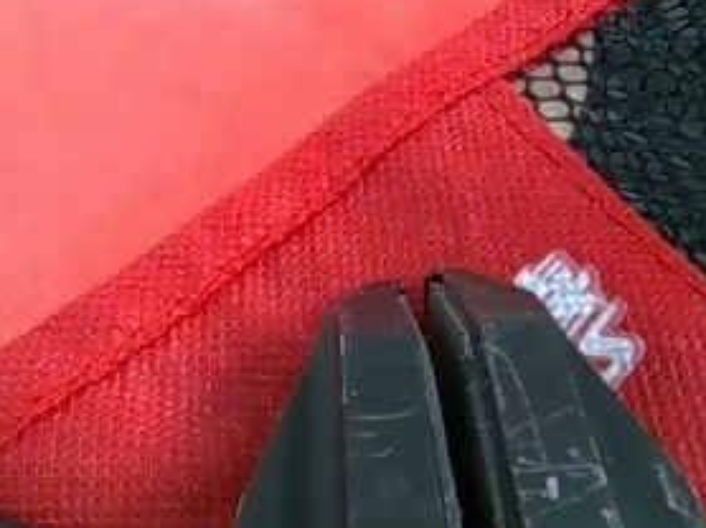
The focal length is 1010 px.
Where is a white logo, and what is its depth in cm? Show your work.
Position in the image: (567, 288)
Endpoints: (541, 262), (637, 364)
Apparent span = sqrt((637 - 541)^2 + (364 - 262)^2) = 140 px
Actual span ≈ 1.5 cm
Distance = focal length * actual span / apparent span = 1010 * 1.5 / 140 = 10.8 cm
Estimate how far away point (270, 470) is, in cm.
7.2
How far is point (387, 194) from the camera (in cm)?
11.5
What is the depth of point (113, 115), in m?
0.125
